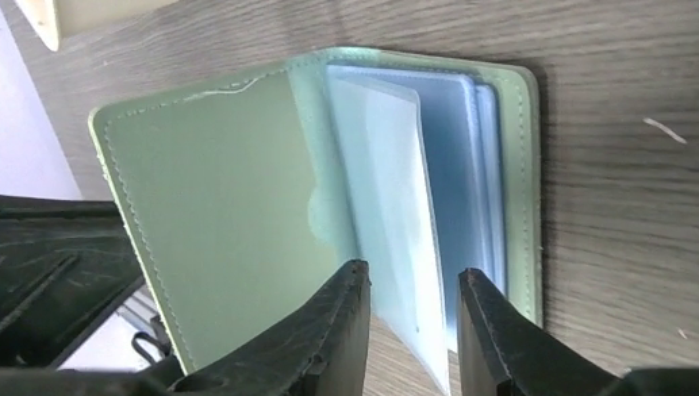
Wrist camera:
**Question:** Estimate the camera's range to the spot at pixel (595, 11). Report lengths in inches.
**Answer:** 4.8 in

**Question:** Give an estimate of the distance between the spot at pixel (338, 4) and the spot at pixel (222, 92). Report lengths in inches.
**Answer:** 1.9 in

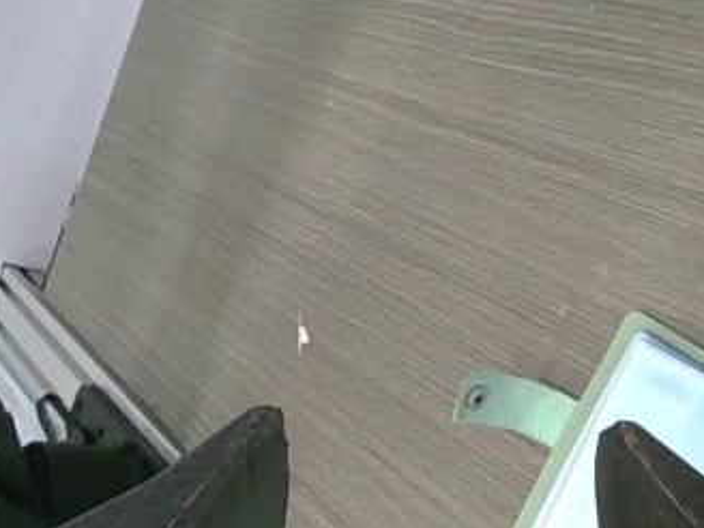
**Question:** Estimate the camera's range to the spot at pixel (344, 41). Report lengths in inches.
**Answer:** 20.3 in

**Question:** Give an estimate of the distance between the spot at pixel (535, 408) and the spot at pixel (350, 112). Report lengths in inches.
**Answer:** 8.2 in

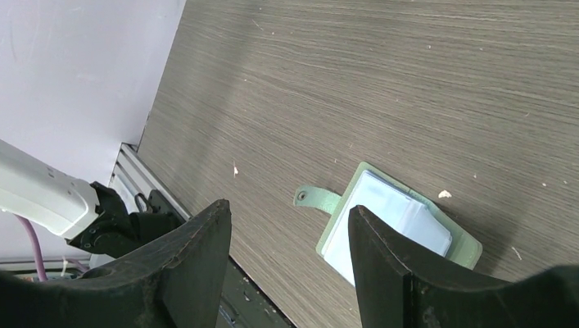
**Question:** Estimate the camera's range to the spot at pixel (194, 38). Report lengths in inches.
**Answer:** 24.5 in

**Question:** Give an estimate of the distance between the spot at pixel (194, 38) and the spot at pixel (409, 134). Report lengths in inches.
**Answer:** 17.9 in

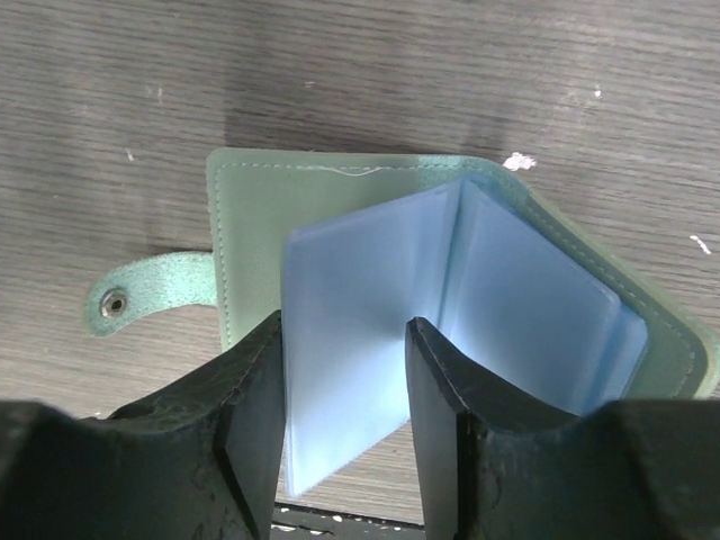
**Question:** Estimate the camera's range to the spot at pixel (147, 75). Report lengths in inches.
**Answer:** 5.4 in

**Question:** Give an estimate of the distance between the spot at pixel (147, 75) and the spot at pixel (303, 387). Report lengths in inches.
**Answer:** 3.8 in

